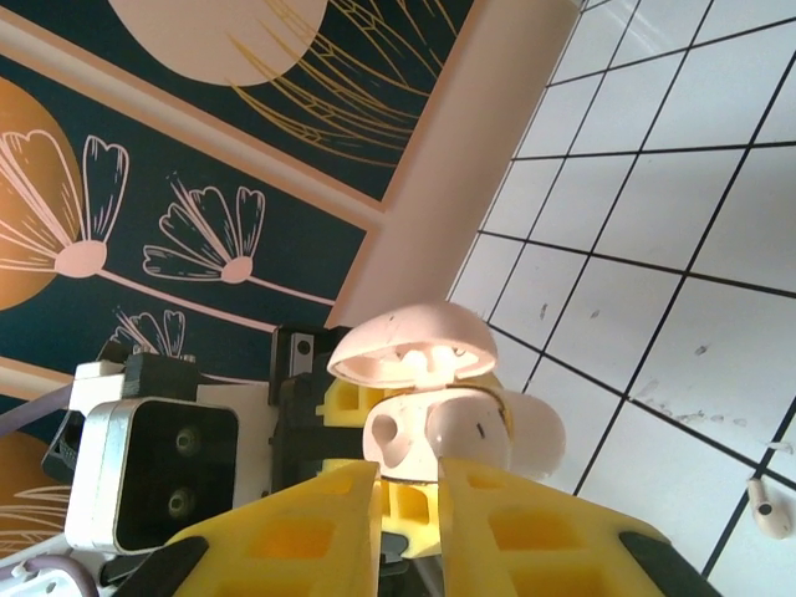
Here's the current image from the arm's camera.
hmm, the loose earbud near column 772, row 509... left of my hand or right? Right.
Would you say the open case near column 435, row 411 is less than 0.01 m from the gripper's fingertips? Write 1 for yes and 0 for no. 0
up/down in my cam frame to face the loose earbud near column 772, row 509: Down.
